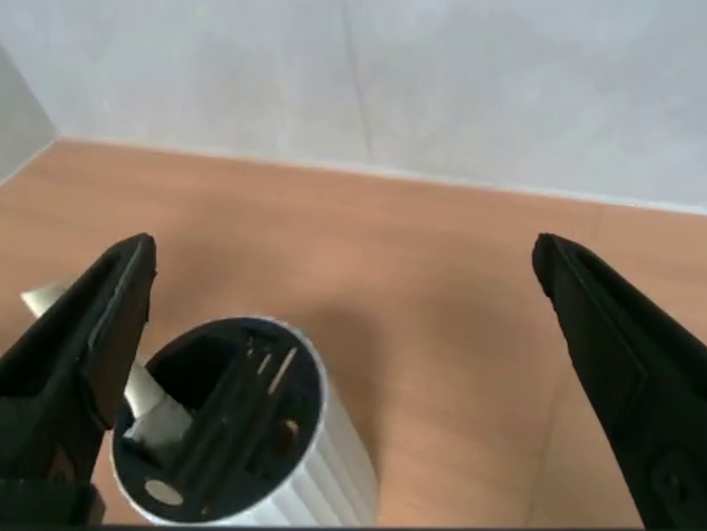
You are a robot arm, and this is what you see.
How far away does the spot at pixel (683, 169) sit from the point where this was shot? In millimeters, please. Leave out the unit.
564

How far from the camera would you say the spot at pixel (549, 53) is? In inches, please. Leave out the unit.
20.9

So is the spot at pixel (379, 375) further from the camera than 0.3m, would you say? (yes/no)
Yes

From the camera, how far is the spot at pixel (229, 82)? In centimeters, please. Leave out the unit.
73.9

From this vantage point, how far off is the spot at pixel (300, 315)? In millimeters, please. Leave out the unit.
642

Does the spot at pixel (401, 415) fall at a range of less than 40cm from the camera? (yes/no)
No

